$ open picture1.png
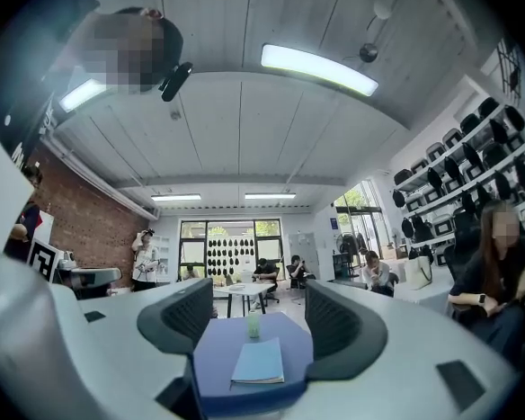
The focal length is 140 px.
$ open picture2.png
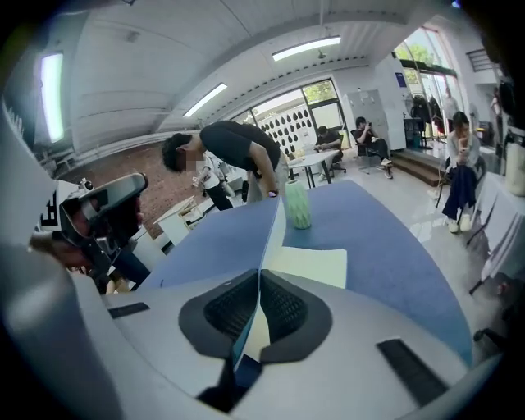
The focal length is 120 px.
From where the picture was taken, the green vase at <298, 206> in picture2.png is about 1 ft away.
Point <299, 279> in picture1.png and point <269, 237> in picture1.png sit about 7 ft from each other.
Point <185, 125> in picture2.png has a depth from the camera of 11 ft.
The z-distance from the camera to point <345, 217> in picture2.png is 1 ft.
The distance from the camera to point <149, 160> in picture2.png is 8 ft.
